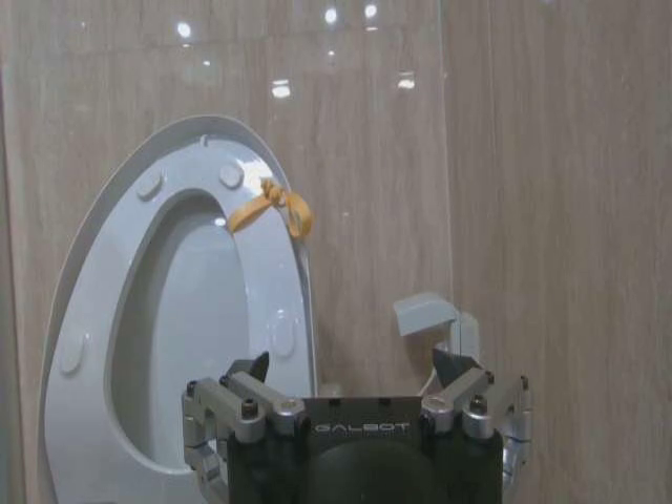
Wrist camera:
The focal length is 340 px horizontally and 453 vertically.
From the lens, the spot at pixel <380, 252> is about 77.9 cm away.
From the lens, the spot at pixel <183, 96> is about 82.1 cm away.
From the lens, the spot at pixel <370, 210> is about 78.7 cm away.
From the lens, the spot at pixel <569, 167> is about 42.4 cm away.
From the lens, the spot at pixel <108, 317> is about 47.5 cm away.
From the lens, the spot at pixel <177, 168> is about 54.0 cm away.
